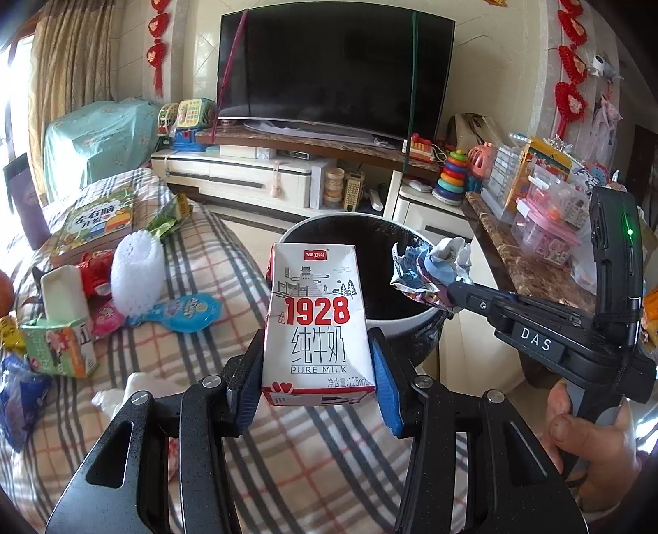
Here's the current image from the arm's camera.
Estimate the distance between the camera and the upright milk carton located at (318, 321). In centimeters, please. 11.1
What is the true 3D distance from the upright milk carton located at (318, 321) to the spot at (428, 180) in centimeters? 113.8
Which is nearer to the camera, would you say: the spot at (515, 388) or the spot at (274, 168)? spot at (515, 388)
How much distance separates the camera from the spot at (245, 345) in centimeters? 21.0
The spot at (428, 180) vs the spot at (178, 127): is the first one farther from the camera? no
the depth at the spot at (265, 199) in centimeters? 124.6
